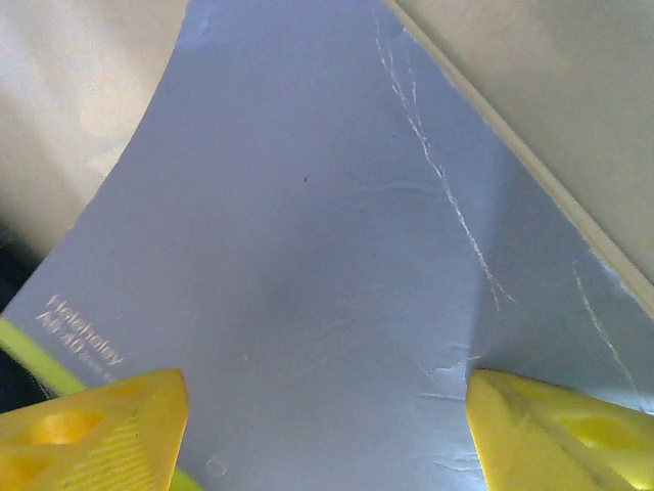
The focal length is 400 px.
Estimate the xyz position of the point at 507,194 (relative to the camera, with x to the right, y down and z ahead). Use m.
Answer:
(0.030, -0.008, 0.067)

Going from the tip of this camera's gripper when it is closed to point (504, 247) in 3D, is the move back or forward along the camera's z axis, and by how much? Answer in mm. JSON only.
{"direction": "back", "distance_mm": 23}

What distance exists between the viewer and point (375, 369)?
9.8 centimetres

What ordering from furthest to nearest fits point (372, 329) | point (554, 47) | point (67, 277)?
point (67, 277) → point (372, 329) → point (554, 47)

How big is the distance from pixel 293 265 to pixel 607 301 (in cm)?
6.3

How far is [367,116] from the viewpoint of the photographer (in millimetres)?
73

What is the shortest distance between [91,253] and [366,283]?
0.085 metres

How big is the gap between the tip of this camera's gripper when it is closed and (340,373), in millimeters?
10

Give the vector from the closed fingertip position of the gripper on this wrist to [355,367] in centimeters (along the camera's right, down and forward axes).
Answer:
(0.6, -0.3, 0.7)

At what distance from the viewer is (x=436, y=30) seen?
61mm

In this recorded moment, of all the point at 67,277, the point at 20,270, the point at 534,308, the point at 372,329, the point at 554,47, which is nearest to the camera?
the point at 554,47

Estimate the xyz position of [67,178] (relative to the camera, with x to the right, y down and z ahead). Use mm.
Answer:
(-96, -25, 148)

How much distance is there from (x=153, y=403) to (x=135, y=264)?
0.171 ft

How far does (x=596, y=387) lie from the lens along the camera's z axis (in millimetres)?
75

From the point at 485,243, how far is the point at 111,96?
4.09 inches

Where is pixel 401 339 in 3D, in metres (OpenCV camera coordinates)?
(0.017, 0.021, 0.092)

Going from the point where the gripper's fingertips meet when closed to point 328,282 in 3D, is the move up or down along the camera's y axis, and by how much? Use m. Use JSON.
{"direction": "up", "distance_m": 0.025}

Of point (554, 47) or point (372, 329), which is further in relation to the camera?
point (372, 329)

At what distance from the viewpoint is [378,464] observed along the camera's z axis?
108 millimetres

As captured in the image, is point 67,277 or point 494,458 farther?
point 67,277

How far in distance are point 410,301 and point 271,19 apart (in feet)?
0.204

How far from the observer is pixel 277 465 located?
0.119 meters

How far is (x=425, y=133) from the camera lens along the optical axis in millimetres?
69

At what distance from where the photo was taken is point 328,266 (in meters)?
0.092

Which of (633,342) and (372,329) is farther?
(372,329)

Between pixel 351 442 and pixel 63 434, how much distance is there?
70 millimetres

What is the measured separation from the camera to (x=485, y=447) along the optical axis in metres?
0.087
